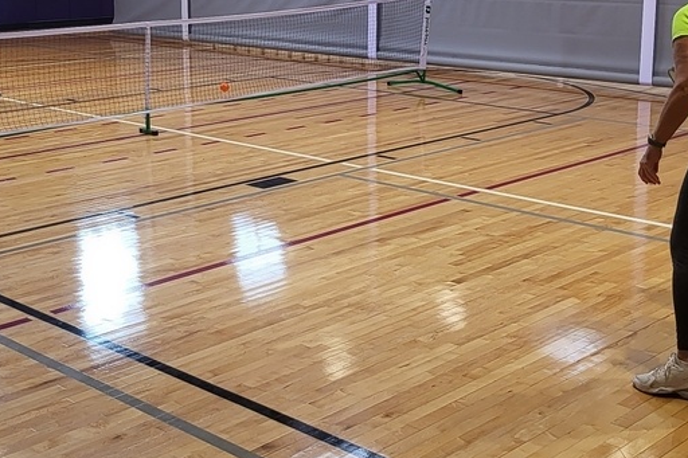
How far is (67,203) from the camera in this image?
6961 mm

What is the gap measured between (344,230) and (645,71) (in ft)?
21.2

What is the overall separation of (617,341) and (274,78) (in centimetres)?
875

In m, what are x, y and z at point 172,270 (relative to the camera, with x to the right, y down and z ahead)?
(-0.90, 0.21, 5.60)

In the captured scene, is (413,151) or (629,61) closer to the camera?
(413,151)

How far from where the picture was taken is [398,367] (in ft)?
14.2

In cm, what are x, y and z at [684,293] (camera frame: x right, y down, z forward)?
(124, 23, 387)

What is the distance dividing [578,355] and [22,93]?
8981mm

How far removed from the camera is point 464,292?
17.1 feet

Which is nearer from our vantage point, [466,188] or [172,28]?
[466,188]

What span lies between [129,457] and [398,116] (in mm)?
6837

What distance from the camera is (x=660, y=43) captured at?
11.5 m

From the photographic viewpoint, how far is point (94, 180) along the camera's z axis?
7.63 metres

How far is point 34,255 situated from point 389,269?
1.96 meters

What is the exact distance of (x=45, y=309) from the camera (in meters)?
5.03

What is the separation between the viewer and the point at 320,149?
862 cm

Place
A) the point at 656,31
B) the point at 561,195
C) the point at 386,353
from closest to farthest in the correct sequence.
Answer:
1. the point at 386,353
2. the point at 561,195
3. the point at 656,31

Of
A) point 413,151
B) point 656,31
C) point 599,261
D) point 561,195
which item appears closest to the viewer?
point 599,261

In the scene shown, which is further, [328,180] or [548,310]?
[328,180]

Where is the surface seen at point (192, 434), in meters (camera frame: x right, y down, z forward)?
(-0.53, 0.71, 3.78)

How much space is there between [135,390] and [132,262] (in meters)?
1.69

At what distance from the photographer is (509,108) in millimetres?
10613

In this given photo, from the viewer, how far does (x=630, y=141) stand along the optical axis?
884 centimetres
